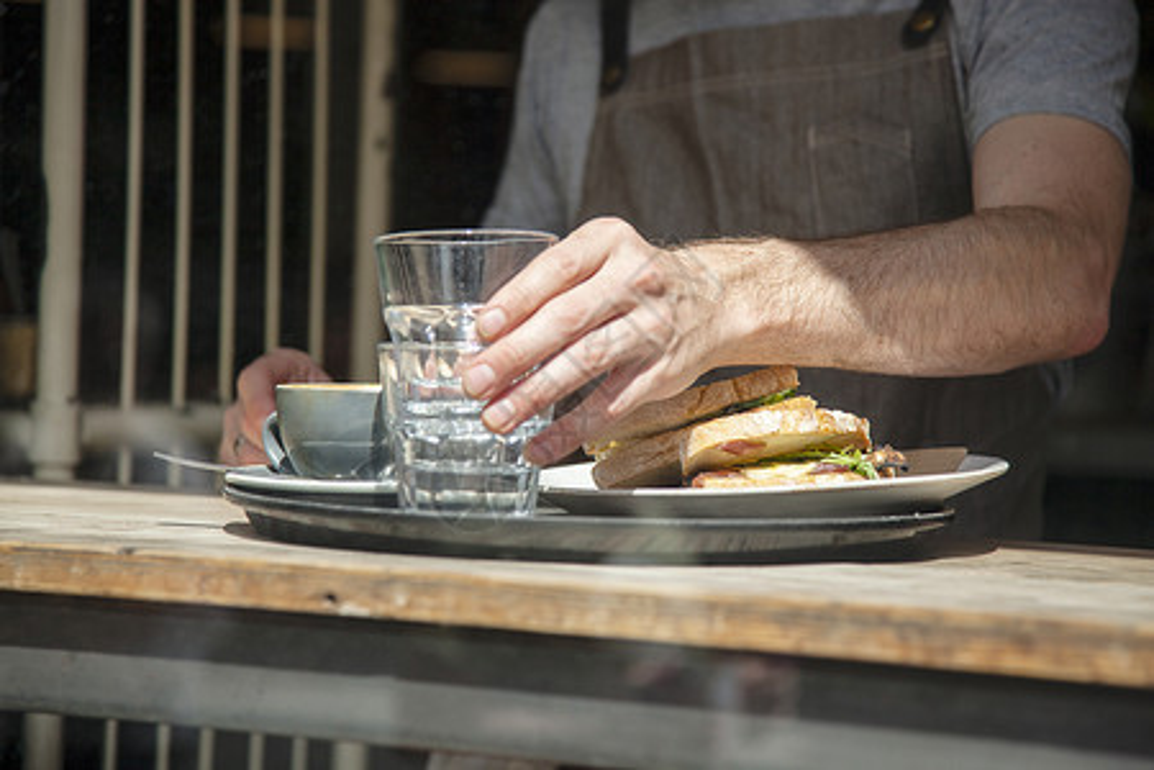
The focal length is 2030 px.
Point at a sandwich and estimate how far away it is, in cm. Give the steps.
Location: (739, 440)
Edges: (585, 445), (893, 450)
Size in the image = √((893 - 585)² + (450 - 445)²) = 308 px
Real size ≈ 15.5 cm
Depth = focal length × real size / size in the image = 2030 × 15.5 / 308 = 102.2 cm
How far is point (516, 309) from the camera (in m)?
0.941
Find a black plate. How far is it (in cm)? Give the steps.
Location: (578, 532)
Edges: (224, 491), (947, 522)
Size in the image = √((947 - 224)² + (522 - 491)²) = 724 px
Real size ≈ 32.5 cm
Depth = focal length × real size / size in the image = 2030 × 32.5 / 724 = 91.1 cm
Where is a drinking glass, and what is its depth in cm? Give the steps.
Location: (447, 278)
Edges: (383, 306), (552, 234)
Size in the image = √((552 - 383)² + (306 - 234)²) = 184 px
Real size ≈ 8.8 cm
Depth = focal length × real size / size in the image = 2030 × 8.8 / 184 = 97.1 cm
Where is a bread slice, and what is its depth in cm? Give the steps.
Location: (693, 406)
Edges: (585, 445), (796, 370)
Size in the image = √((796 - 585)² + (445 - 370)²) = 224 px
Real size ≈ 11.5 cm
Depth = focal length × real size / size in the image = 2030 × 11.5 / 224 = 104.2 cm
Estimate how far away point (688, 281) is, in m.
1.006
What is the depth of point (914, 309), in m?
1.184
